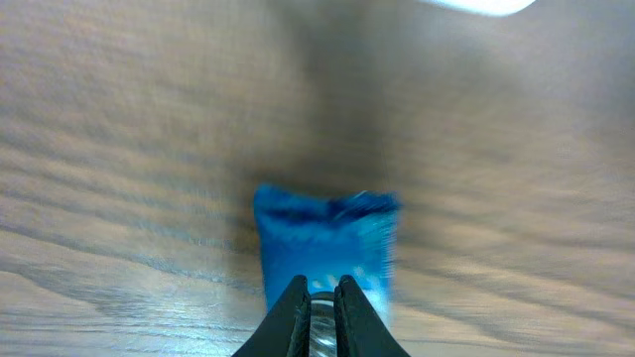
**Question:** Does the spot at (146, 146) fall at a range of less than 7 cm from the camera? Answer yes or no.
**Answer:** no

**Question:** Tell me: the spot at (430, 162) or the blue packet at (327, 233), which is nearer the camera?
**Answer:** Looks like the blue packet at (327, 233).

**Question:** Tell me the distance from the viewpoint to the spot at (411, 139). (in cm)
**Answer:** It's about 16.8 cm away.

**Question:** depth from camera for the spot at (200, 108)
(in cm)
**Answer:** About 15.2 cm.

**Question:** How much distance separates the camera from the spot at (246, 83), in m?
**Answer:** That's 0.158 m.

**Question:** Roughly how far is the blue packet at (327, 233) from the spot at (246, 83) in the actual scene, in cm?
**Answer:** ~8.2 cm

